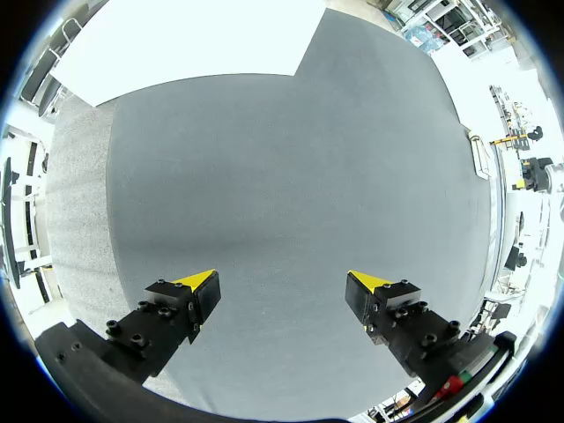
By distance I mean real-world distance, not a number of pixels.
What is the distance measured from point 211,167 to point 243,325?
0.226 metres

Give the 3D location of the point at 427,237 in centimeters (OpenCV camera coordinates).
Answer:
(30.6, 5.7, 29.9)

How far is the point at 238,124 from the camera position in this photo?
0.230 meters

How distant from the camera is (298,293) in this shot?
9.70 inches

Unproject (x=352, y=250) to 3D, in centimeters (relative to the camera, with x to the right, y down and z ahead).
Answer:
(10.5, 6.1, 26.2)

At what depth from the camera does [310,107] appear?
24.9cm

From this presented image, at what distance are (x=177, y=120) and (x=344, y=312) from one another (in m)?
0.390

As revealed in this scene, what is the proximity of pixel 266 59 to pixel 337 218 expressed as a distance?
9.75 inches

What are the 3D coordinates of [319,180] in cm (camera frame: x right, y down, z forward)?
(5.2, -4.1, 25.1)

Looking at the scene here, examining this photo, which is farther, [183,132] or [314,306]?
[314,306]

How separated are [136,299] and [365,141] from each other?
445 millimetres

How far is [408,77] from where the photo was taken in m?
0.302

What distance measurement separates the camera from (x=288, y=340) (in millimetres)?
244

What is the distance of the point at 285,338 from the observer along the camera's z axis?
0.243 meters

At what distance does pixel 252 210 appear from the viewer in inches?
9.22

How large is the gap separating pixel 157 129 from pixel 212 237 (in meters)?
0.178

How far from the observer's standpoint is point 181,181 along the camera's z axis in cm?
21.6

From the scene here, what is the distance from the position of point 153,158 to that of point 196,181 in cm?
7.8

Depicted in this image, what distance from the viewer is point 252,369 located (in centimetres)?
23.3

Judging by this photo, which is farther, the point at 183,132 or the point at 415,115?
the point at 415,115

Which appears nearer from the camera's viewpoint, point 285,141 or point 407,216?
point 285,141
